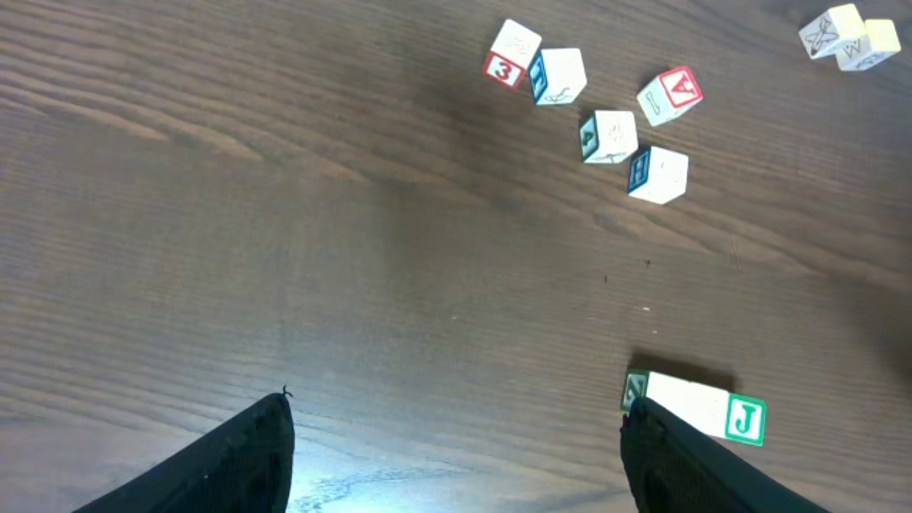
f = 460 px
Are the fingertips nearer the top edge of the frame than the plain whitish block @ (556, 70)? no
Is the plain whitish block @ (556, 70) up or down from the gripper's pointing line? up
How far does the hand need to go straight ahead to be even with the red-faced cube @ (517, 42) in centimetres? 28.6cm
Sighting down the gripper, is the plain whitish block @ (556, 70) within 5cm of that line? no
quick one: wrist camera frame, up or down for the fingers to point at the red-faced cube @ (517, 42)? up
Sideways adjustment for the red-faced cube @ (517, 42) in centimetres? right by 4.2cm
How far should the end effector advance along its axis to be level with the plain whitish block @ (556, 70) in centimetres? 28.0cm
